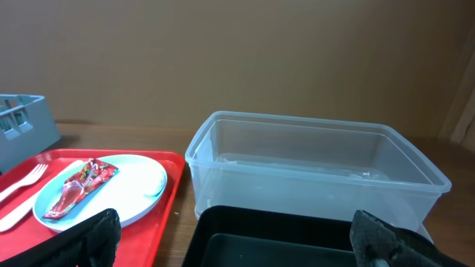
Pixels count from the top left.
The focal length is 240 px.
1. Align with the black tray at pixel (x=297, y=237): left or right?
My answer: right.
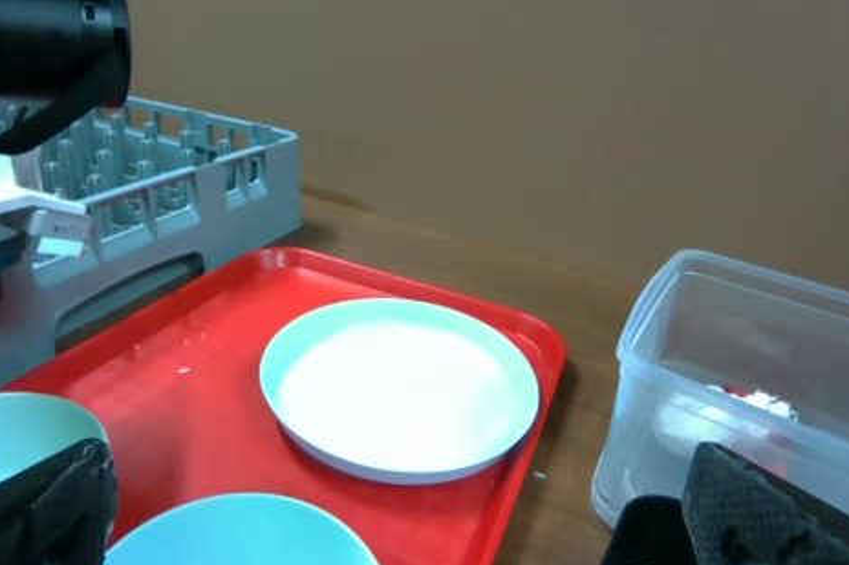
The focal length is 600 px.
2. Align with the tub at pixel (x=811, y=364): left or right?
My answer: right.
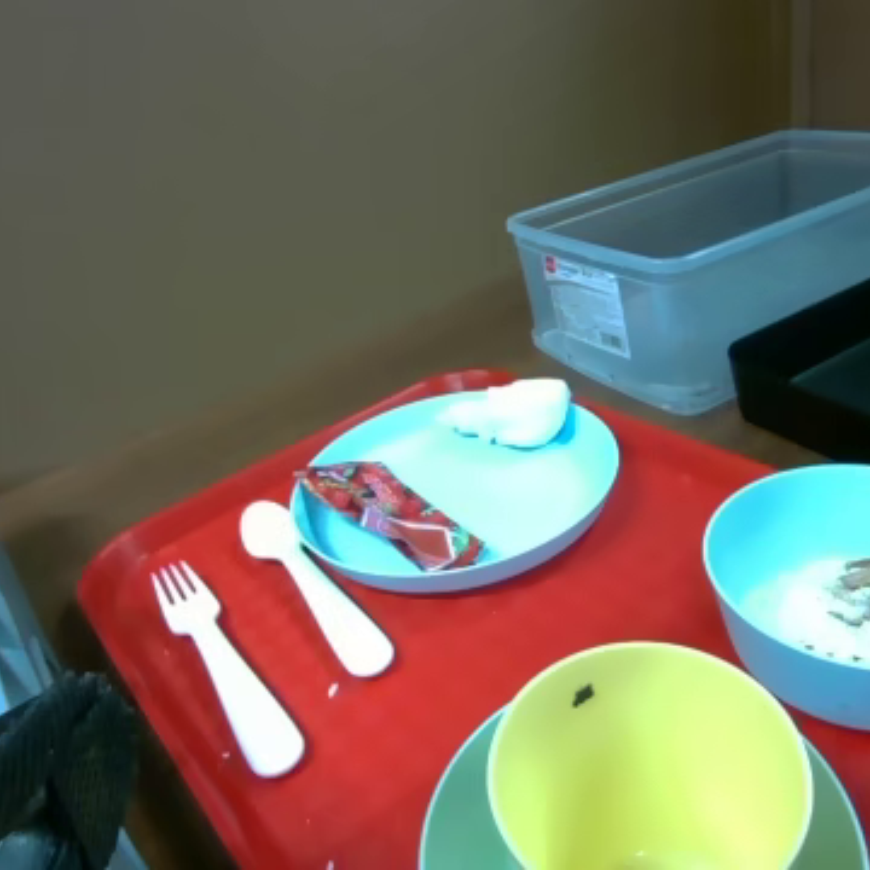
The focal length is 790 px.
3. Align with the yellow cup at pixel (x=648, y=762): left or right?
My answer: right.
